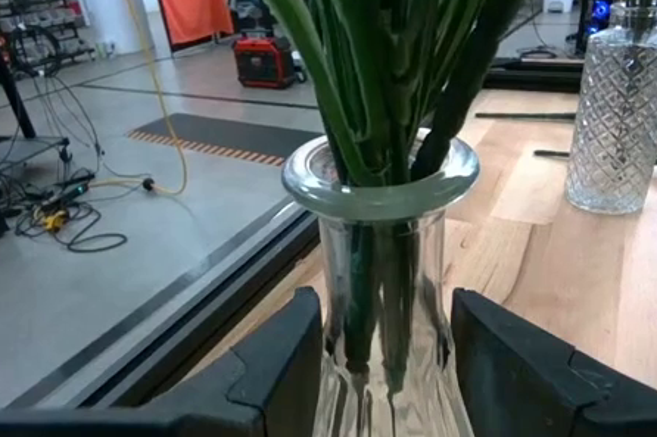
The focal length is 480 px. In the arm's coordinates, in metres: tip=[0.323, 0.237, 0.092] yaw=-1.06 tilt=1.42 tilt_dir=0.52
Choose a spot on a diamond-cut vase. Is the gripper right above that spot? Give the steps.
Diamond-cut vase: pixel (637, 50)
Where the gripper would land: below the image
Gap right in the image ≈ 0.168 m
Gap up in the image ≈ 0.214 m
Image right, in the arm's axes = (cos(yaw), sin(yaw)) = (cos(-1.06), sin(-1.06)) = (0.489, -0.872)
Image up, in the arm's axes = (-sin(yaw), cos(yaw)) = (0.872, 0.489)
Move = gap right × image right + gap up × image up = 0.168 × (0.489, -0.872) + 0.214 × (0.872, 0.489) = (0.269, -0.042) m
New position = tip + move = (0.323, 0.237) + (0.269, -0.042) = (0.592, 0.195) m
Distance to move = √(0.269² + (-0.042)²) = 0.272 m
Lined up (within 0.02 m)? 0.272 ≥ 0.02, so no
